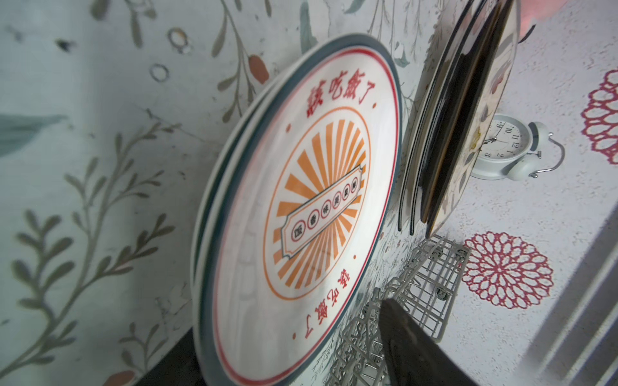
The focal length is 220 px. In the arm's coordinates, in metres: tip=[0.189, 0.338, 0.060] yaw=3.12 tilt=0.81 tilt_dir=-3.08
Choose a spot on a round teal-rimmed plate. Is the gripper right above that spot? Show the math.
Round teal-rimmed plate: pixel (294, 225)
Where the gripper would land: (271, 282)
Offset right in the picture ≈ 0.019 m
Offset up in the picture ≈ 0.021 m
Picture right, in the arm's axes = (cos(yaw), sin(yaw)) = (cos(3.12), sin(3.12)) = (-1.000, 0.022)
Picture up, in the arm's axes = (-sin(yaw), cos(yaw)) = (-0.022, -1.000)
Move = offset right × picture right + offset up × picture up = 0.019 × (-1.000, 0.022) + 0.021 × (-0.022, -1.000) = (-0.019, -0.021) m
New position = tip + move = (0.189, 0.338) + (-0.019, -0.021) = (0.170, 0.317) m
Length of the move = √((-0.019)² + (-0.021)²) = 0.028 m
Lined up (within 0.02 m)? 0.028 ≥ 0.02, so no
